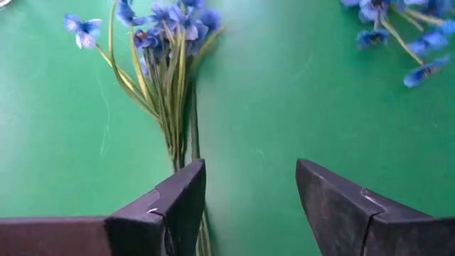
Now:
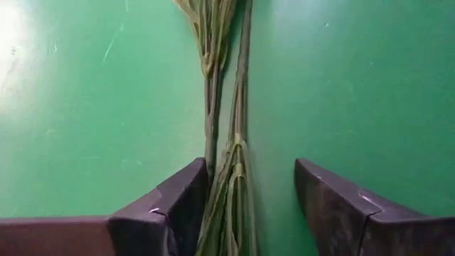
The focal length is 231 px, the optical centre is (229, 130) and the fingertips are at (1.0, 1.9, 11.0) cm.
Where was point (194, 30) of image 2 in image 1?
[160, 127]
